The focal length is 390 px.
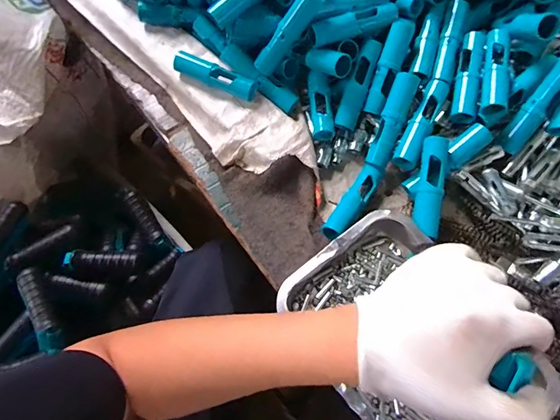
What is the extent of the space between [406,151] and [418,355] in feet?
1.003

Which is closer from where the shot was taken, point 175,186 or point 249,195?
point 249,195

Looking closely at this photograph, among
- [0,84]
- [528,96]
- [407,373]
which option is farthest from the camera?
[0,84]

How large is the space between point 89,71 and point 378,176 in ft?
1.988

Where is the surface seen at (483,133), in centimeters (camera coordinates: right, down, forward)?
(25.3, -9.5, 48.3)

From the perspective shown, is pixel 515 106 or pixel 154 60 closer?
pixel 515 106

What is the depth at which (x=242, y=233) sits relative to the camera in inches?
19.60

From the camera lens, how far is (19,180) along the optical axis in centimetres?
75.8

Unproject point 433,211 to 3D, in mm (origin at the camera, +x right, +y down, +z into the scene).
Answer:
(182, 1, 463)

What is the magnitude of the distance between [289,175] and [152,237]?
0.964 feet

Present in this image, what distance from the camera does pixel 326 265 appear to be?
0.459m

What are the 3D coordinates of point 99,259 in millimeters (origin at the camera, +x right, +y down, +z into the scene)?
(-270, 74, 599)

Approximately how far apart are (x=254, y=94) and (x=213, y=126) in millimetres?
72

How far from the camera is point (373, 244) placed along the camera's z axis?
469 mm

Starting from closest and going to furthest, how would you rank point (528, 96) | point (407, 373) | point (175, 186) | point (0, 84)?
point (407, 373) < point (528, 96) < point (0, 84) < point (175, 186)

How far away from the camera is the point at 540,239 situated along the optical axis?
1.508ft

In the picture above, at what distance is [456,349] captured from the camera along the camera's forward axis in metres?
0.237

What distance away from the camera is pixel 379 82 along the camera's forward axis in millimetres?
515

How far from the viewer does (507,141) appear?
1.642ft

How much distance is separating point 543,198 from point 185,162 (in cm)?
47.5

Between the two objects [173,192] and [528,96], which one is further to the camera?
[173,192]

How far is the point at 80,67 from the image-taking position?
0.732 meters

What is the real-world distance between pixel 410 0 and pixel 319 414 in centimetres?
78.7
